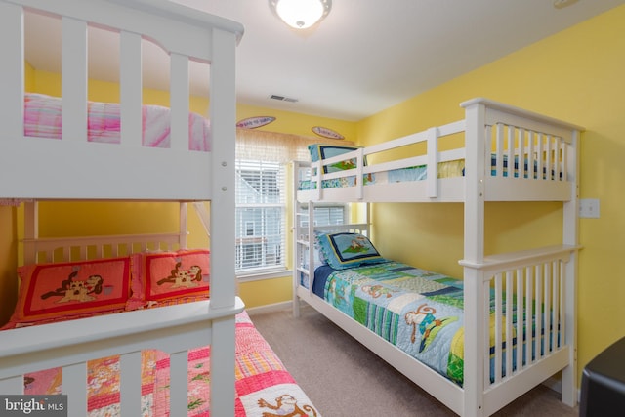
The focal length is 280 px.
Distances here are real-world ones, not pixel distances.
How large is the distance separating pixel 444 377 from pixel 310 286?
1627mm

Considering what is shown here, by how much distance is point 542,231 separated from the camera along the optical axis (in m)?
2.00

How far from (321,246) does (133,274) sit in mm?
1707

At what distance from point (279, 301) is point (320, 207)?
1.28m

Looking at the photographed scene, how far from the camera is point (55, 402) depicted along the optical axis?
60cm

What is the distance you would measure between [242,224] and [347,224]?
4.44ft

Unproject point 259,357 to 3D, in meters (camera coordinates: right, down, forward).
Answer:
(-0.27, 0.75, 1.39)

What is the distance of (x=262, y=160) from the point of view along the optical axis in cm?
322

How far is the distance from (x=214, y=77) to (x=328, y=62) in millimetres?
1814

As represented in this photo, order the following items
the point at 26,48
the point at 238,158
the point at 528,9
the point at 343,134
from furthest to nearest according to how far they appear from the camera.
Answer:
the point at 343,134, the point at 238,158, the point at 26,48, the point at 528,9

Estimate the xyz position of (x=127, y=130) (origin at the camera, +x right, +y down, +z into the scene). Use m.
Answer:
(-0.43, -0.18, 0.64)

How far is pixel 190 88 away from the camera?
2.69m

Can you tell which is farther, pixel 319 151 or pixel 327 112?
pixel 327 112

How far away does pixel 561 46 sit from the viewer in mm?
1873

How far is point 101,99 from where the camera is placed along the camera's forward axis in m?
2.53

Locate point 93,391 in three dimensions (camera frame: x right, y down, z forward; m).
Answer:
(-0.88, 0.73, 1.11)

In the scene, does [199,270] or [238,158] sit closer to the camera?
[199,270]

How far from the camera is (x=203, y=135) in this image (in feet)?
2.42

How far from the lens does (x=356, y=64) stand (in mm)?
2293

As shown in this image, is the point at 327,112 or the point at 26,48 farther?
the point at 327,112

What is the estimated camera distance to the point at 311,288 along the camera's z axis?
9.59 feet

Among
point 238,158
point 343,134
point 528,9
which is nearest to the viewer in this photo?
point 528,9

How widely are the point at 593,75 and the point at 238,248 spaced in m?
3.27
